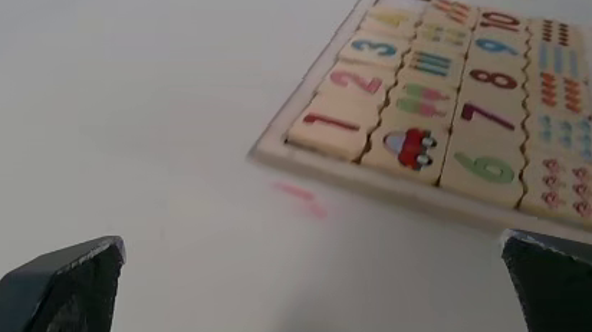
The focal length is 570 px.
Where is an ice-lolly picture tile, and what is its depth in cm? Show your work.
Pixel: (368, 49)
Opposite edges: (345, 44), (403, 54)
Apparent span = √((403 − 345)² + (54 − 44)²) = 59 px
Physical span ≈ 2.8 cm
Distance = focal length × physical span / apparent span = 570 × 2.8 / 59 = 27.1 cm
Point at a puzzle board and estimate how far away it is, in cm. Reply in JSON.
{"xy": [444, 107], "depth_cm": 23.7}
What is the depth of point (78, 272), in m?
0.081
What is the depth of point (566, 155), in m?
0.219
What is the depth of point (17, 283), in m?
0.072
